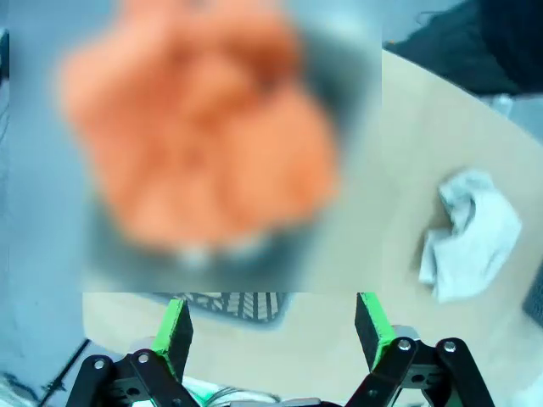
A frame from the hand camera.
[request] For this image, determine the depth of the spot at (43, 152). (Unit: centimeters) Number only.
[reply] 121.8
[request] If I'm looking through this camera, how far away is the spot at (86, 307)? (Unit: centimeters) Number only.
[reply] 44.4
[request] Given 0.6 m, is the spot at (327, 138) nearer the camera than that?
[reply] Yes
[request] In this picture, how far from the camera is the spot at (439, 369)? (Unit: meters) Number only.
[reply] 0.082
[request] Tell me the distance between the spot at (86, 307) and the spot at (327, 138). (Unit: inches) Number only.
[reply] 18.5
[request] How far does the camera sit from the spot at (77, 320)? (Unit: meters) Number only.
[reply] 1.441
